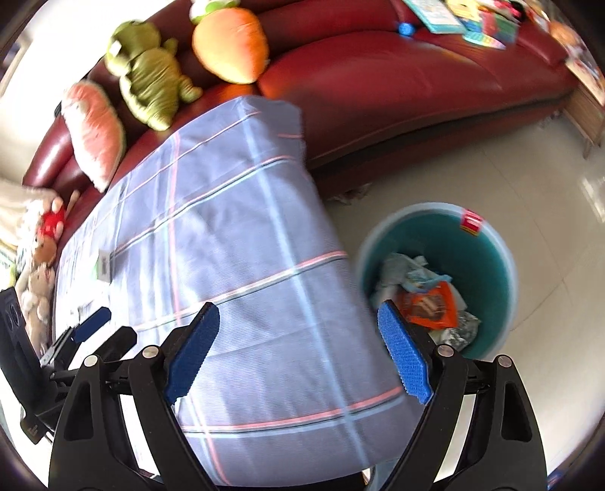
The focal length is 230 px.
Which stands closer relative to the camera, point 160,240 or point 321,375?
point 321,375

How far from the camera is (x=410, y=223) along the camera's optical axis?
29.9cm

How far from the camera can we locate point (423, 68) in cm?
40.6

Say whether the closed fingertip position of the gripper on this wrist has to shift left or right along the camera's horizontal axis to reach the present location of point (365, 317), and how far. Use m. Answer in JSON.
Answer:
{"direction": "right", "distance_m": 0.061}

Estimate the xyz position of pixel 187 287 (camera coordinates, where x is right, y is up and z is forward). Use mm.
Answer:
(-141, -56, 268)

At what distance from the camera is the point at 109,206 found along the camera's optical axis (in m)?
0.449

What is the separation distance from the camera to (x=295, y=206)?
0.879ft

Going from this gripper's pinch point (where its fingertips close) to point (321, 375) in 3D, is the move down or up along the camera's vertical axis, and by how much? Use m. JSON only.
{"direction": "down", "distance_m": 0.084}

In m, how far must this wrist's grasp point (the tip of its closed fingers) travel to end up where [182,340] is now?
0.070

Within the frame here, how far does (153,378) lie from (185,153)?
0.448 m

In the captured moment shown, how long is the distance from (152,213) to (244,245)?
0.742 ft

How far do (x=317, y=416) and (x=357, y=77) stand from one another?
641mm

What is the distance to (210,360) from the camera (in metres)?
0.221

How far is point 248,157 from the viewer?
0.327 metres

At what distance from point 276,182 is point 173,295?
203mm

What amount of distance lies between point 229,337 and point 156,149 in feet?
1.596

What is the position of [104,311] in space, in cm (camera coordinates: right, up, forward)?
(-21.6, -7.6, 18.2)

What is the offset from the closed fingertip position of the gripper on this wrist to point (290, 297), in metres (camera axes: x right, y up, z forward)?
(-0.010, -0.017, 0.098)

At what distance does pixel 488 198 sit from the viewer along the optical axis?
0.647 m

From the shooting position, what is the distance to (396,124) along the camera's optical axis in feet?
1.524

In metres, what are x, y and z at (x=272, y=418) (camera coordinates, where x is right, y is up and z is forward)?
(-0.026, -0.172, 0.180)

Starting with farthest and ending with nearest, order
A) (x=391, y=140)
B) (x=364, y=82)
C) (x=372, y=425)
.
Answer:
(x=391, y=140), (x=364, y=82), (x=372, y=425)

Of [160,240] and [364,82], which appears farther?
[364,82]

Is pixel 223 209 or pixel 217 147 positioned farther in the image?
pixel 217 147

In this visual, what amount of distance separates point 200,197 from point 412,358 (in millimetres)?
338

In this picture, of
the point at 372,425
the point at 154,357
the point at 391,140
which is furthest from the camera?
the point at 391,140

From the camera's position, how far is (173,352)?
0.071 metres
